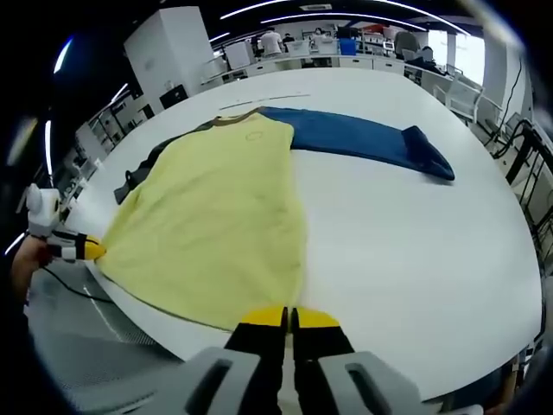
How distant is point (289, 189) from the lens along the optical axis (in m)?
0.194

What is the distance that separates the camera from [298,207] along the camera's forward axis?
0.180 metres

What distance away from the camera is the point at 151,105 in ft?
6.622

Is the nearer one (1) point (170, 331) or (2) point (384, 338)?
(2) point (384, 338)

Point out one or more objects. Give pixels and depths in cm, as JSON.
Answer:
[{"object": "grey sleeve", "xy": [143, 173], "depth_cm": 33.3}, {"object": "blue sleeve", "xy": [363, 138], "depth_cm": 23.7}]

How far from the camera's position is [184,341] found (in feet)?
0.394

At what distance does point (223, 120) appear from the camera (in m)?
0.364

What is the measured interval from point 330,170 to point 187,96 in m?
2.914

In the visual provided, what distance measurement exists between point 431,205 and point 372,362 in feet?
0.593

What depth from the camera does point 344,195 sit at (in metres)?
0.183

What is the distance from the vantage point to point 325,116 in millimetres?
296

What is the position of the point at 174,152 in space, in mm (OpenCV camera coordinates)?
(-232, -143, 305)

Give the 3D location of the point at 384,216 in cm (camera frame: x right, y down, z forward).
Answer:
(9.7, -0.5, 16.0)

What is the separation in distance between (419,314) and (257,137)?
316 millimetres

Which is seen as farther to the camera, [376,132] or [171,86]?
[171,86]

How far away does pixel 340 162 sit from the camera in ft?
0.706

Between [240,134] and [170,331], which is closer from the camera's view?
[170,331]

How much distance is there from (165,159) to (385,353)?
17.42 inches
